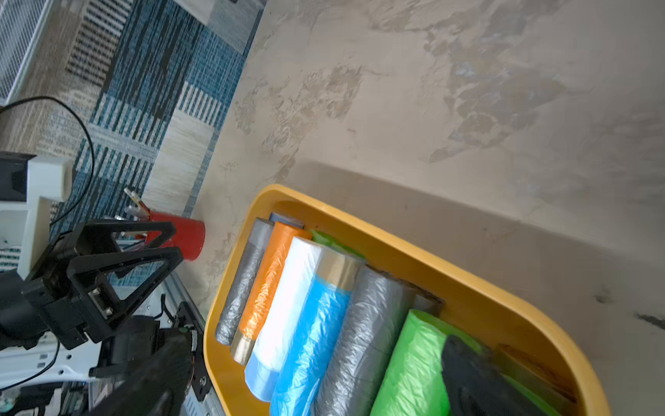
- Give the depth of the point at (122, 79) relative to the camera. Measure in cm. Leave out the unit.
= 55.6
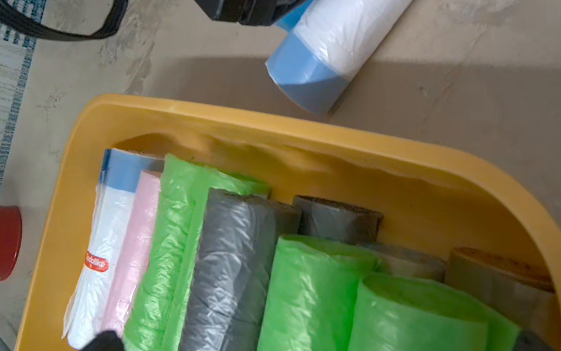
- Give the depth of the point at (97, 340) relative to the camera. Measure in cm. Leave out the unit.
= 9.6
